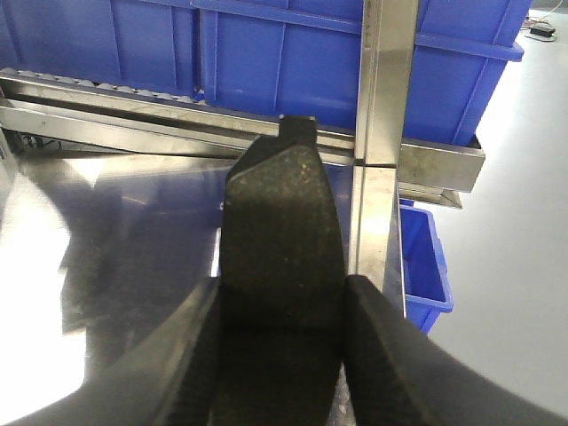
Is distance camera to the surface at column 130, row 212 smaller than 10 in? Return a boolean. false
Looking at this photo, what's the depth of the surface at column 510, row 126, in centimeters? 264.1
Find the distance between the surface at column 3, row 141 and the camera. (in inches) 28.5
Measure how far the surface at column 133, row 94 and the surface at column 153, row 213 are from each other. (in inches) 10.0
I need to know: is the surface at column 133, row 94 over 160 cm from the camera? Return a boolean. false
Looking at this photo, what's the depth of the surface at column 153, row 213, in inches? 21.9
